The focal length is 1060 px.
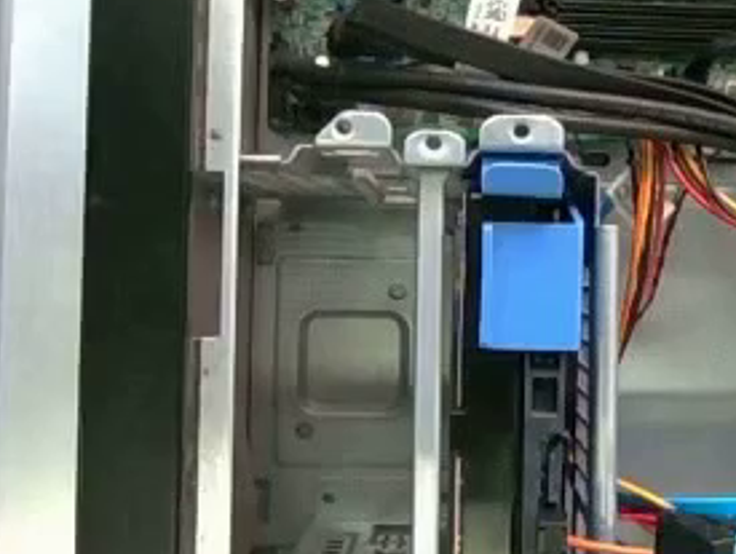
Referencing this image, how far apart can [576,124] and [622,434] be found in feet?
0.442

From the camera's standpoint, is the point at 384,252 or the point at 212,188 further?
the point at 384,252

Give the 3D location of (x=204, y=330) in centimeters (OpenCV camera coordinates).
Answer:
(-3.0, 1.0, 20.7)

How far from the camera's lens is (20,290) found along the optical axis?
385mm

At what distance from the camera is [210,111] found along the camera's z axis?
0.683ft

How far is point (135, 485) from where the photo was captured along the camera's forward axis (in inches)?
8.04

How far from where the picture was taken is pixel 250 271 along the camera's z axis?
0.359 meters

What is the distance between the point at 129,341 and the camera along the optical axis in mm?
204

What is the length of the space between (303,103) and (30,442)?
15.2 cm

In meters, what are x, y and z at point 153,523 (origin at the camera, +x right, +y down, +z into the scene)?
(-0.038, 0.045, 0.204)

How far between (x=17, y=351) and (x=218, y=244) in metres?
0.199

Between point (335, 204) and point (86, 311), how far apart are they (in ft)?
0.571

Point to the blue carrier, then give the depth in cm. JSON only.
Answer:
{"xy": [531, 279], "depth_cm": 21.4}

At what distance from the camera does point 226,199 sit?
0.683ft

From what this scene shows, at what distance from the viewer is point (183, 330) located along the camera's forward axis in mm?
203

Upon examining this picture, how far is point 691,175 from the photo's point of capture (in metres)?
0.292

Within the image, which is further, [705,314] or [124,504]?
[705,314]

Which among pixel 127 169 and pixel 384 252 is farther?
pixel 384 252
